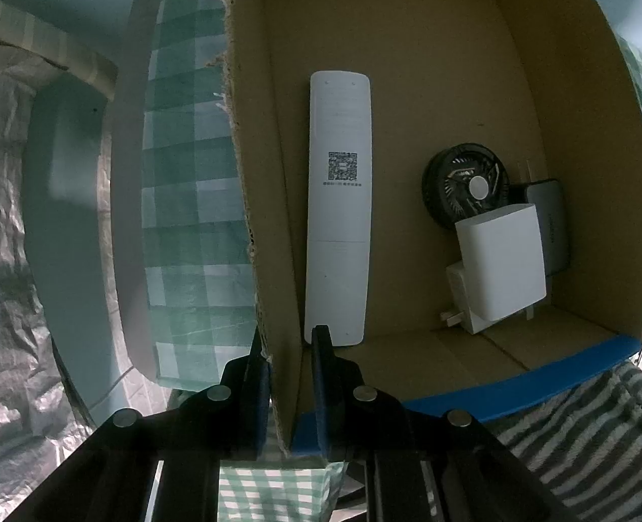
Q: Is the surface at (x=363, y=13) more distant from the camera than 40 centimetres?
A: no
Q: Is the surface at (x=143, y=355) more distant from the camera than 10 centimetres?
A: yes
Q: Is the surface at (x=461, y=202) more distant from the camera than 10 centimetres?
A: yes
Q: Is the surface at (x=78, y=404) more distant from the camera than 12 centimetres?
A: yes
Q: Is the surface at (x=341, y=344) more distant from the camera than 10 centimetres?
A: yes
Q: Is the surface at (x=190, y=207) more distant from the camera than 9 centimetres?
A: yes
